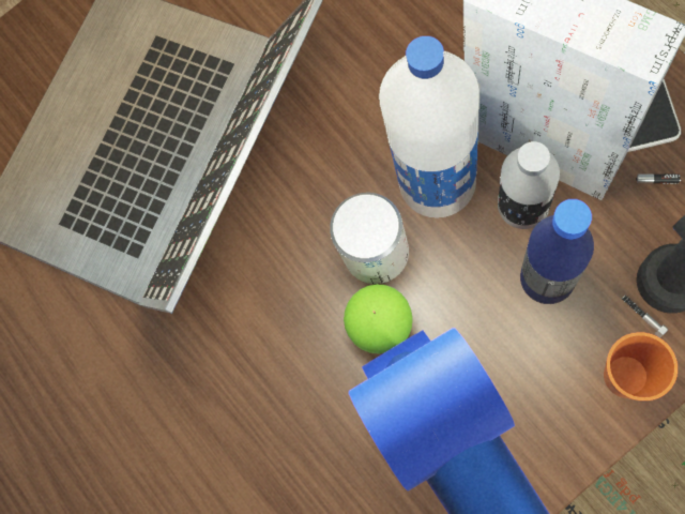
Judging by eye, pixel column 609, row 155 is 0.839m from the camera.
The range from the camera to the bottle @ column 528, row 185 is 0.846m.
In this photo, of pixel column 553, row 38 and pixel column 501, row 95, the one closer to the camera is pixel column 553, row 38.
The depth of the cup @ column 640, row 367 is 0.904m.
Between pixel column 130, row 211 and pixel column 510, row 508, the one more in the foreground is pixel column 510, row 508.
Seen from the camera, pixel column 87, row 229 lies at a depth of 1.021m.
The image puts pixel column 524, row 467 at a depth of 0.899m.
